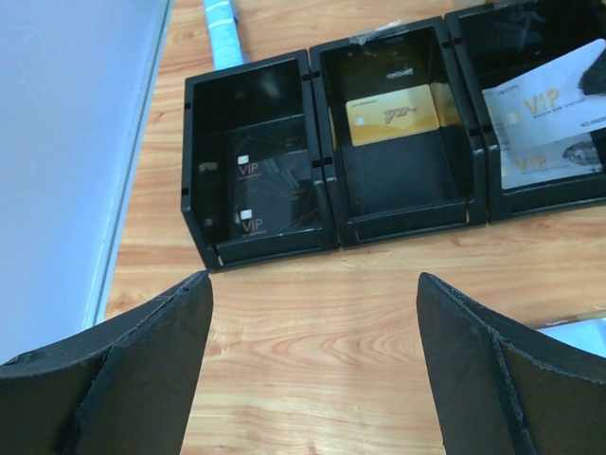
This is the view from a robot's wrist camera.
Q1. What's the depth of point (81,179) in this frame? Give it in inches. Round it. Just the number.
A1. 18

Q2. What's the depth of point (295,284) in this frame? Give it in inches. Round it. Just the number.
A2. 15

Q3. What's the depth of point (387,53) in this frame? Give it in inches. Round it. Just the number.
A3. 15

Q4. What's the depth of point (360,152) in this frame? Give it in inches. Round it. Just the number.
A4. 16

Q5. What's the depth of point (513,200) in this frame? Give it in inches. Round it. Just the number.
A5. 12

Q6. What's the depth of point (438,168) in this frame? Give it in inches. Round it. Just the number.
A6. 15

